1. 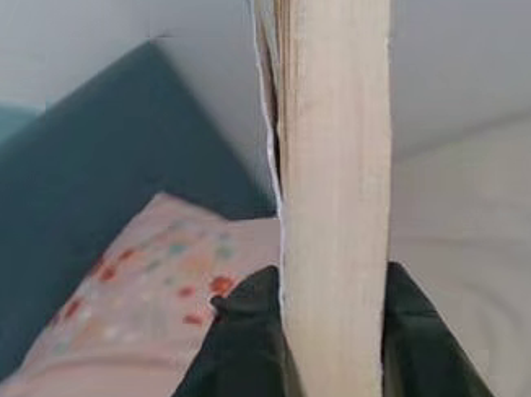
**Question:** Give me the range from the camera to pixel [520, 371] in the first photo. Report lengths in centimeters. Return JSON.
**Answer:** {"result_cm": 62.4}

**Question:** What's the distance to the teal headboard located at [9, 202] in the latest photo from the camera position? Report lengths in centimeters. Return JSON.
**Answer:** {"result_cm": 94.3}

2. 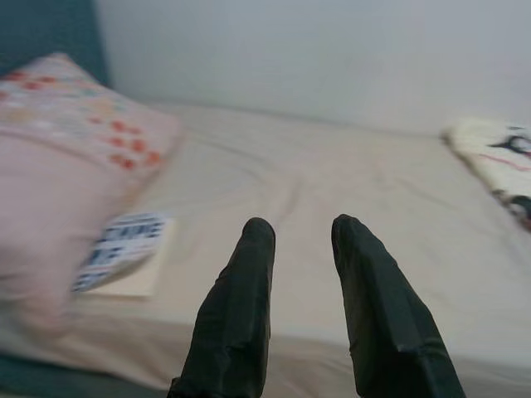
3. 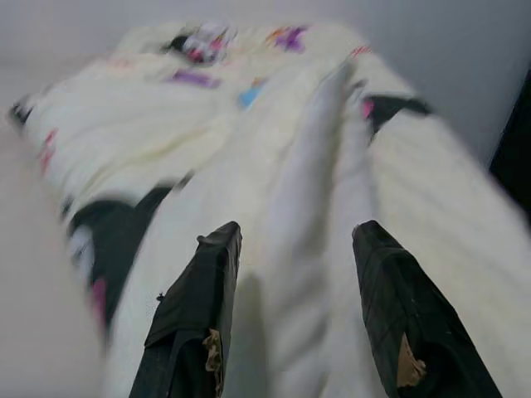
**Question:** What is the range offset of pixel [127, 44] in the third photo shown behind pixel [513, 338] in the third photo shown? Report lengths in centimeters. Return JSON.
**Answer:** {"result_cm": 62.7}

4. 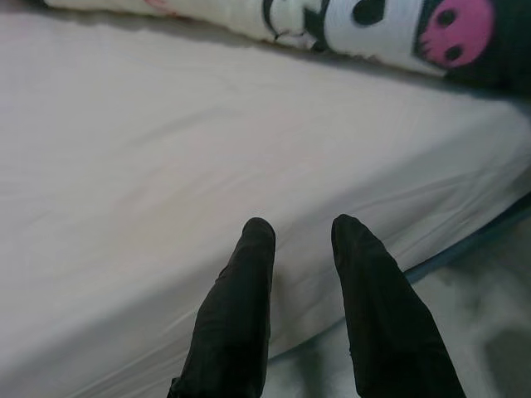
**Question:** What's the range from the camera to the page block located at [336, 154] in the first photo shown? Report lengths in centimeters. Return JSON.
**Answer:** {"result_cm": 9.3}

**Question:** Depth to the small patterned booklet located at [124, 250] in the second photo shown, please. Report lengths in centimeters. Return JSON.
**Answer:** {"result_cm": 63.6}

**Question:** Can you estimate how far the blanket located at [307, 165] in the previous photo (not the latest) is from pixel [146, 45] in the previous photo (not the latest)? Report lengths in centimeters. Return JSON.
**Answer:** {"result_cm": 77.5}

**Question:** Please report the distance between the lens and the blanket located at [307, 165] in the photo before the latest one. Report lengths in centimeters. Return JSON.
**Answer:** {"result_cm": 19.0}

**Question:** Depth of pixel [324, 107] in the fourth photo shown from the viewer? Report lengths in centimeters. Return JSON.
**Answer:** {"result_cm": 22.8}

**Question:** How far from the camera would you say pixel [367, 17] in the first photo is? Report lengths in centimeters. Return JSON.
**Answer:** {"result_cm": 10.1}

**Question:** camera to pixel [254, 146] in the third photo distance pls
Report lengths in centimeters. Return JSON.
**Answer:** {"result_cm": 20.5}

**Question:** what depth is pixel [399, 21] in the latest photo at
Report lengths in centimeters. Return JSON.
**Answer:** {"result_cm": 20.3}

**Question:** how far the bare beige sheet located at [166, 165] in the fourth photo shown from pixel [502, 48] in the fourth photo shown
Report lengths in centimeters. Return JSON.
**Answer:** {"result_cm": 21.1}

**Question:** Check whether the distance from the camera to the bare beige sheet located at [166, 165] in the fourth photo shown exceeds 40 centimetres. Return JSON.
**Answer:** {"result": false}

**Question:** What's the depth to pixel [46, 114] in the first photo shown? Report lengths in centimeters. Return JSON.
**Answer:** {"result_cm": 103.1}

